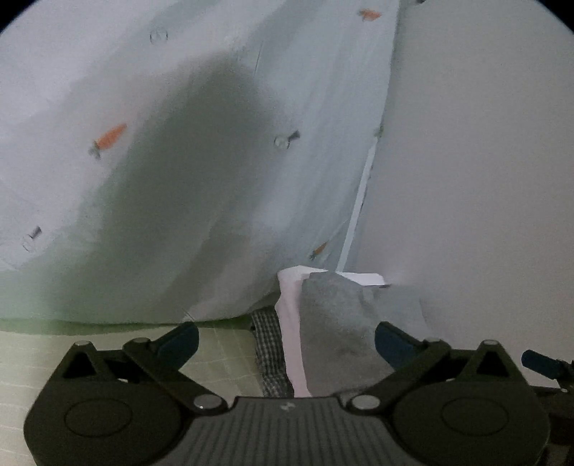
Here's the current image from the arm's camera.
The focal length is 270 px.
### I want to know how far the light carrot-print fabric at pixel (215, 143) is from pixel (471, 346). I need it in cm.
Roughly 54.5 centimetres in a straight line.

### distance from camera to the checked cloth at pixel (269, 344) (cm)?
Looks like 47.8 centimetres.

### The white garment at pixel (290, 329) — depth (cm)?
Roughly 41.1 centimetres.

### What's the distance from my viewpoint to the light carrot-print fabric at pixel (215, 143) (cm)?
Roughly 38.1 centimetres from the viewpoint.

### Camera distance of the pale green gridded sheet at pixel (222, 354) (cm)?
Somewhere near 50.4 centimetres.

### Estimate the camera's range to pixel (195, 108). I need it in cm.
33.5 centimetres or so.

